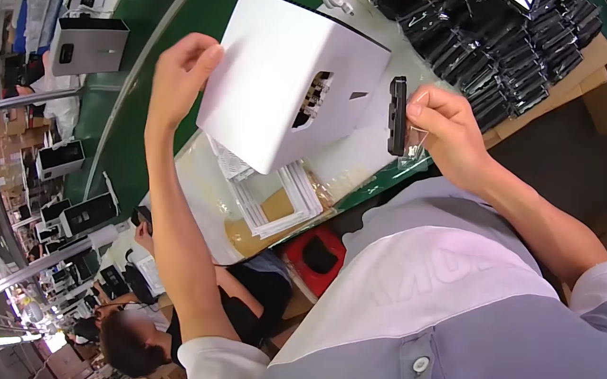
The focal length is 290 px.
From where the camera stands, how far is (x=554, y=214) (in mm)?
252

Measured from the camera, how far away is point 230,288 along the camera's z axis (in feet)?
3.224

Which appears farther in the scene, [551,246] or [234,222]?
[234,222]

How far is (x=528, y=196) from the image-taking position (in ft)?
0.839

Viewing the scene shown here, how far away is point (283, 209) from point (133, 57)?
3.002 feet

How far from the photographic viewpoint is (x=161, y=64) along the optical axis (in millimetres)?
307

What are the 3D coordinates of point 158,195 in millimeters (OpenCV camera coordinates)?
(-183, 11, 337)

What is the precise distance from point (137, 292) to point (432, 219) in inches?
72.98

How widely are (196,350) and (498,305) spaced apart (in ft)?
0.970

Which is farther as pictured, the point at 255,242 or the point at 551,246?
the point at 255,242

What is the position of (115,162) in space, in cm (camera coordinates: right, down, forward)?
(-104.7, -11.4, 137.3)

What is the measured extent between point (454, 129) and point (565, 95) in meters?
0.417

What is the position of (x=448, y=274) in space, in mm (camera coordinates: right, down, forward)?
(114, 72, 211)

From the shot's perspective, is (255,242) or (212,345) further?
(255,242)

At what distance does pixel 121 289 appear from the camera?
1713 millimetres

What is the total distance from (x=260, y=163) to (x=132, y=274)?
1.659m

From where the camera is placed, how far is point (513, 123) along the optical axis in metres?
0.463

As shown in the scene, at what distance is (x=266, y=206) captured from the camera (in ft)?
2.621

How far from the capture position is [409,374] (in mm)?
155

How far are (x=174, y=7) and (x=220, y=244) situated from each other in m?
0.840

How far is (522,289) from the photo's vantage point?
0.168 meters
